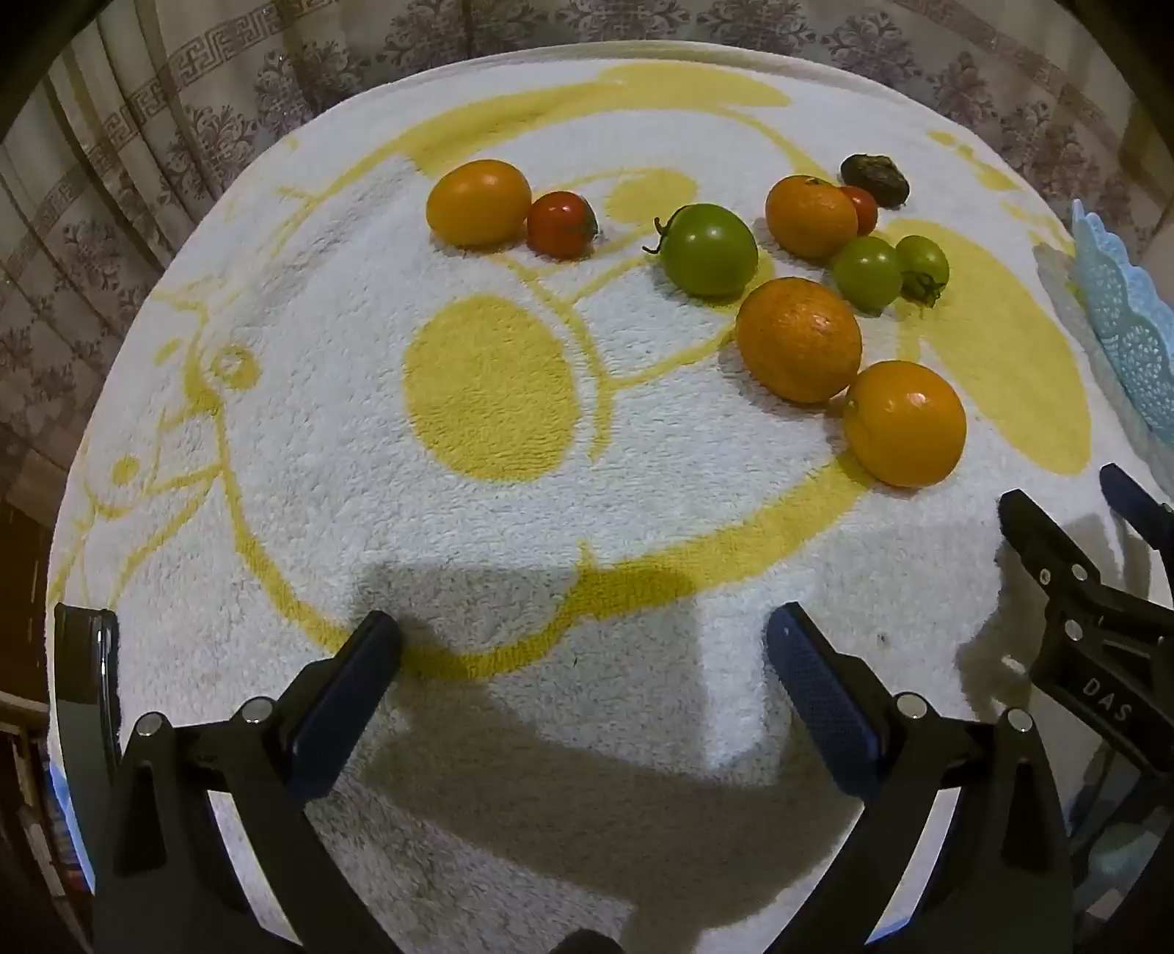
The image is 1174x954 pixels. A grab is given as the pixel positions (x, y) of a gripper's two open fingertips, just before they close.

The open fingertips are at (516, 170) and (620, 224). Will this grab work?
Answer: No

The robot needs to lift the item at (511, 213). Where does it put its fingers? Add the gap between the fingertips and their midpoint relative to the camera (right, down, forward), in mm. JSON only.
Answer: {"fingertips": [[474, 267], [533, 180]], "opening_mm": 67, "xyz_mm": [-31, -110, 161]}

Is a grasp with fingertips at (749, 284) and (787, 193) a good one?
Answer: No

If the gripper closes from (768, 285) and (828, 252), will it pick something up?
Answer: No

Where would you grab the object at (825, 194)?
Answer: [[751, 199], [905, 329]]

